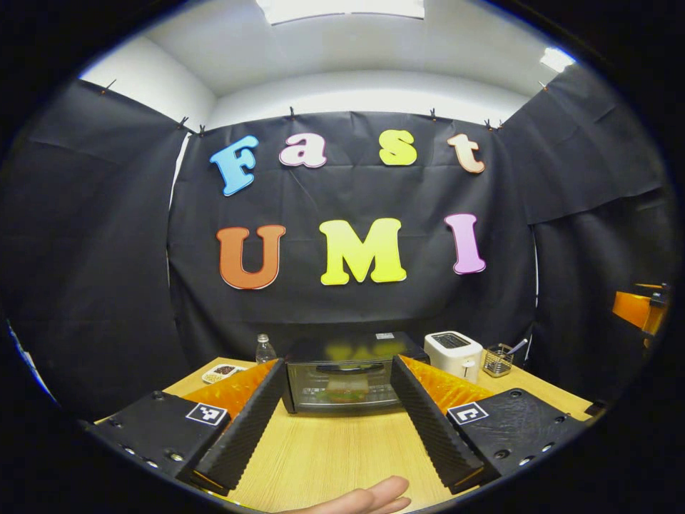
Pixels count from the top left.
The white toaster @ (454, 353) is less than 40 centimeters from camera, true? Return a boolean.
False

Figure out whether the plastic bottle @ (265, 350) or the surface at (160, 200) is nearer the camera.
The plastic bottle @ (265, 350)

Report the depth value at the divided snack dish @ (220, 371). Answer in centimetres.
About 59.9 centimeters

